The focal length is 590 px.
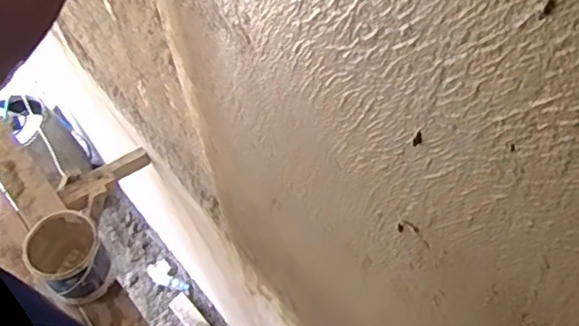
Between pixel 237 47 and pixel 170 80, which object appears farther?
pixel 170 80

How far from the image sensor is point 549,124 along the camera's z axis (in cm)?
37.0

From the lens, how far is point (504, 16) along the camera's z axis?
13.68 inches

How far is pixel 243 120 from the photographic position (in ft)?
2.861

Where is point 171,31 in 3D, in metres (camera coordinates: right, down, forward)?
(-0.186, -0.206, 0.928)

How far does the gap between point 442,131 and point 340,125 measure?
0.160 metres

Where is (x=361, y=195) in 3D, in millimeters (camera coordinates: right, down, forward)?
(83, 37, 682)

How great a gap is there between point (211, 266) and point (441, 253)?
7.293 ft

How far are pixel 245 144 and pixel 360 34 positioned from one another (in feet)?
1.566

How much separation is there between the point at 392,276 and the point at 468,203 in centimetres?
28.4

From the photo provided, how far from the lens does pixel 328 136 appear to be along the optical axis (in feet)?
2.159

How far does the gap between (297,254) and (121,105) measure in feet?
2.782

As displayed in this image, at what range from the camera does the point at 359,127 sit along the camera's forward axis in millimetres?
586

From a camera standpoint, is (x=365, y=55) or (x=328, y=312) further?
(x=328, y=312)

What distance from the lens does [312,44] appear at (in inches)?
22.12

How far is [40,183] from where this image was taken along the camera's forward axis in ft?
5.920

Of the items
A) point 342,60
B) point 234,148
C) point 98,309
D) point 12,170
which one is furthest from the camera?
point 12,170

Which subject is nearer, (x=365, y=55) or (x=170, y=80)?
(x=365, y=55)

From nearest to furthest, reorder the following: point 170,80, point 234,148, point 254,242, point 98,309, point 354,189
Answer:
point 354,189 < point 234,148 < point 170,80 < point 254,242 < point 98,309

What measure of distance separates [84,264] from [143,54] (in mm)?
563

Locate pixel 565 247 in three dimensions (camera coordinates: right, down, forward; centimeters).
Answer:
(20.1, 6.1, 43.0)

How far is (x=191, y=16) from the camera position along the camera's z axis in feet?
2.578

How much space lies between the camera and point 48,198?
1.792 metres
